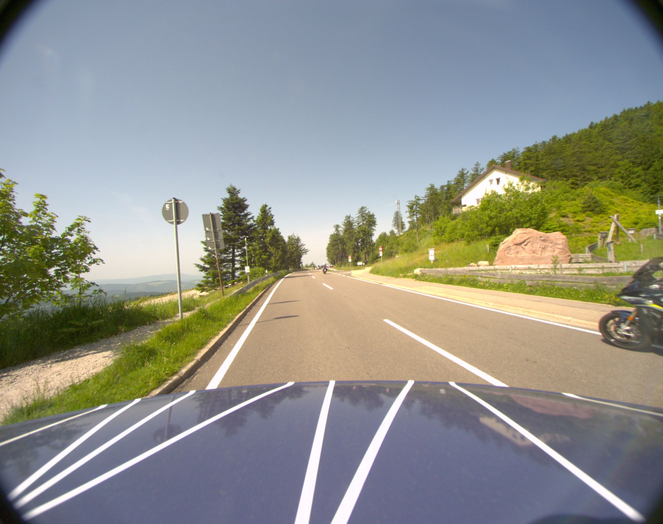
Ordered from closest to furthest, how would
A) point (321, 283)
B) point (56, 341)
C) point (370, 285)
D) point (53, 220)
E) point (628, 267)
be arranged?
point (56, 341)
point (53, 220)
point (628, 267)
point (370, 285)
point (321, 283)

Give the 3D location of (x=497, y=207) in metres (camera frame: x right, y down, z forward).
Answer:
(14.91, -5.15, 21.11)

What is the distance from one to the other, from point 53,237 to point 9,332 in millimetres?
2691

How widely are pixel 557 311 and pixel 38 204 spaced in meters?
13.2

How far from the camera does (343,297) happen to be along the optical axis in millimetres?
11075

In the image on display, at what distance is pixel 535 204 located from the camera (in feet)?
62.1

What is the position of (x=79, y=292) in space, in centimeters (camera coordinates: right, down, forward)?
(-904, 98, 831)

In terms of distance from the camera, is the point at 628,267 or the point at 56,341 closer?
the point at 56,341

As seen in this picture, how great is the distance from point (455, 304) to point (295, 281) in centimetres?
1699

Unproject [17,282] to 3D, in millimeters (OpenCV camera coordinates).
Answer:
(-6126, 339, 4517)

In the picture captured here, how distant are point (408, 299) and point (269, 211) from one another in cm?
4431

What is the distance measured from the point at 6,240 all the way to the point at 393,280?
666 inches

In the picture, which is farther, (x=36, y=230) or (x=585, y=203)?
(x=585, y=203)

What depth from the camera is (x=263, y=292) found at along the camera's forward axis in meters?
13.7

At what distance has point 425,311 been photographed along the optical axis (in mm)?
7527

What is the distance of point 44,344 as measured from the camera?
508 cm

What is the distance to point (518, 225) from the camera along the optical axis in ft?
67.3

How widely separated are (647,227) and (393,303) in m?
28.5

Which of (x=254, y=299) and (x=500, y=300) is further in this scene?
(x=254, y=299)

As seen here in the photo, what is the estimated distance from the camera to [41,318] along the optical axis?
523 centimetres

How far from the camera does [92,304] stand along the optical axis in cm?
635

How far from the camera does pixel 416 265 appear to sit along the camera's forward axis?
20.4 m

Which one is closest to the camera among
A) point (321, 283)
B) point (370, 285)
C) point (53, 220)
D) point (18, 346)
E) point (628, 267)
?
point (18, 346)
